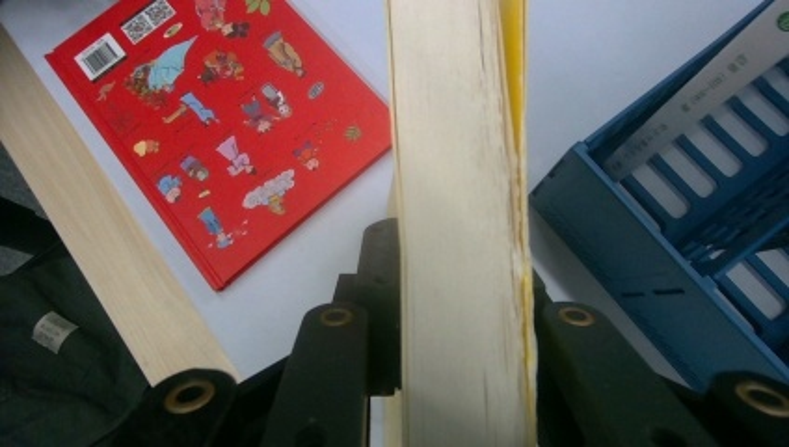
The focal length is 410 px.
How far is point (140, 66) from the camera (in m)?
0.31
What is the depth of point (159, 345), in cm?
29.7
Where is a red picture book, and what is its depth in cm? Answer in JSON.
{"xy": [239, 118], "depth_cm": 29.7}
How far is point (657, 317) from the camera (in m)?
0.23
